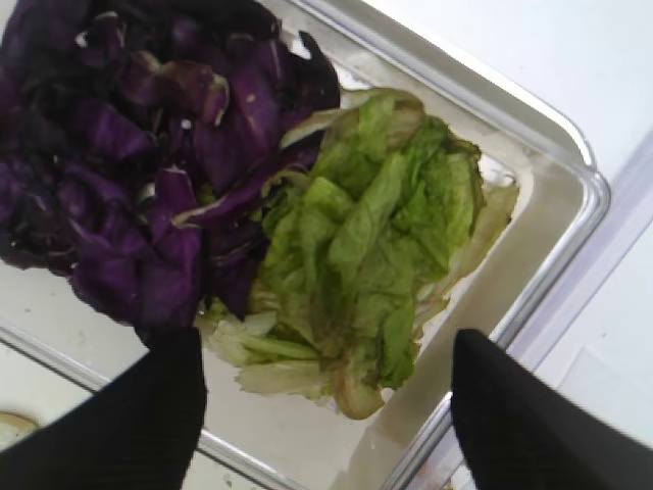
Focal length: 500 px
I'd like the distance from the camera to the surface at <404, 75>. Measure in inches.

6.7 inches

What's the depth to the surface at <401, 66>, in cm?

16.6 centimeters

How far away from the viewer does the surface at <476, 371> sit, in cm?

10.0 centimeters

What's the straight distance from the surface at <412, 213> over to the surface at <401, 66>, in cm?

4.9 centimeters

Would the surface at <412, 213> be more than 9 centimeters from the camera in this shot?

Yes

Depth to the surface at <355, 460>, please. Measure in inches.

8.5 inches

